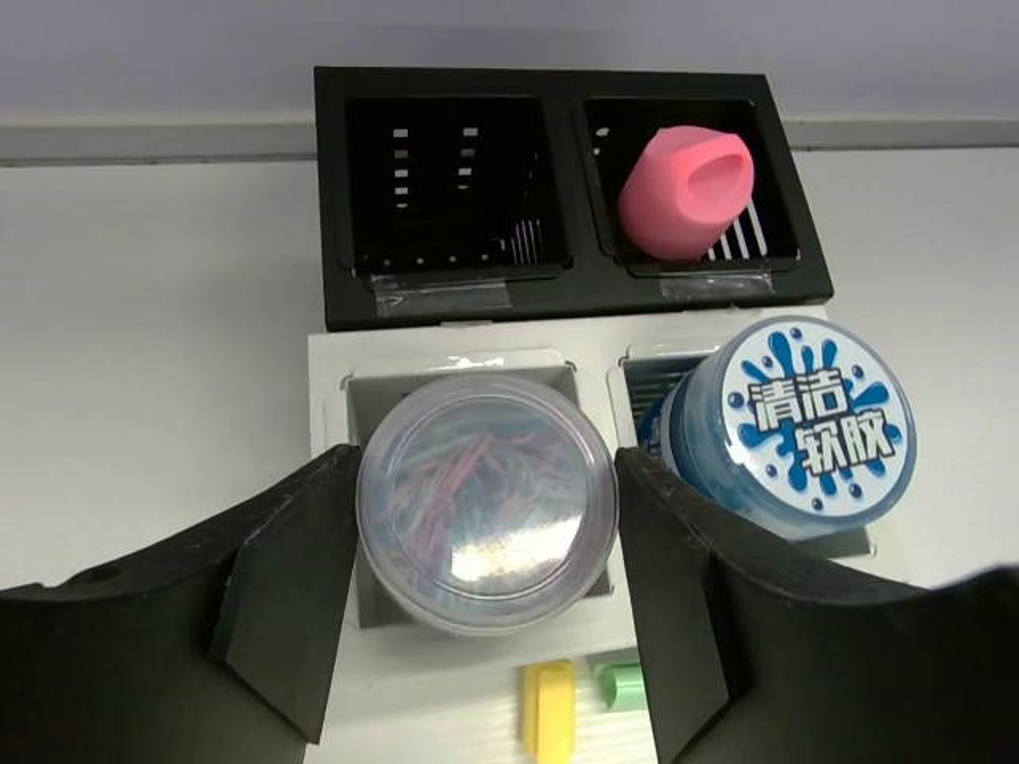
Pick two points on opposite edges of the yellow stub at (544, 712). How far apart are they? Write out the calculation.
Physical size ≈ 2.3 cm
Edges: (523, 712), (573, 712)
Size in the image = 573 − 523 = 50 px
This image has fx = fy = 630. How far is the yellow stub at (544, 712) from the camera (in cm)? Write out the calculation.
Distance from the camera = focal length × physical size / size in the image = 630 × 2.3 / 50 = 29.0 cm
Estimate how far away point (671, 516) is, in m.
0.10
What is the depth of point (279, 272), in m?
0.34
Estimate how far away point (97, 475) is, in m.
0.29
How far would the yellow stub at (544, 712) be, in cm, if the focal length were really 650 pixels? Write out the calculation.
Distance from the camera = focal length × physical size / size in the image = 650 × 2.3 / 50 = 29.9 cm
